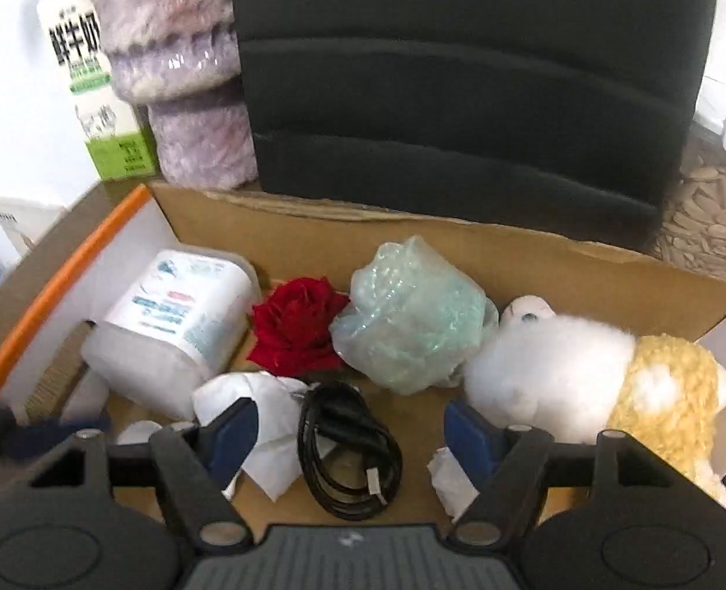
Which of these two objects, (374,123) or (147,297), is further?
(374,123)

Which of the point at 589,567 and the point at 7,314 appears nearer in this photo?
the point at 589,567

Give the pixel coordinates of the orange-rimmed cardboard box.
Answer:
[66,279]

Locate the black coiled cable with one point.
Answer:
[349,451]

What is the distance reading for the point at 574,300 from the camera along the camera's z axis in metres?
0.18

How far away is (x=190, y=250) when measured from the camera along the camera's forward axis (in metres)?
0.23

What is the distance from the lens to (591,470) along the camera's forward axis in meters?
0.08

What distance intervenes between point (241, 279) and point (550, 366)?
15.0 cm

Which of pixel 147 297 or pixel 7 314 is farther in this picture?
pixel 7 314

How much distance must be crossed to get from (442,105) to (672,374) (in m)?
0.17

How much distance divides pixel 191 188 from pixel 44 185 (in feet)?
2.22

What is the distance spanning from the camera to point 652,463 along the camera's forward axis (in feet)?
0.23

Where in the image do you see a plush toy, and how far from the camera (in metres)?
(603, 379), 0.150 metres

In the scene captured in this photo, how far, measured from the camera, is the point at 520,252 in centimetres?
17.7

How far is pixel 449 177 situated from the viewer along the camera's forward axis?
0.25 m

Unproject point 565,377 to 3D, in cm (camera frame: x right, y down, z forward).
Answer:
(7.9, 3.2, 15.5)

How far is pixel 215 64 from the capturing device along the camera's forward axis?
0.25 metres

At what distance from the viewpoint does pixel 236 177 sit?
329mm

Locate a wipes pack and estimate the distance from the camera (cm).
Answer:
[177, 314], 19.2 cm

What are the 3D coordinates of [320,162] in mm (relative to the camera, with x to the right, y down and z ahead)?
(-27, -85, 269)

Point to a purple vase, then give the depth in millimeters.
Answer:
[171,40], 226 millimeters

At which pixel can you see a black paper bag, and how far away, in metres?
(469, 46), 0.186 metres

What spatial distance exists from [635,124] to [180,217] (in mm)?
251
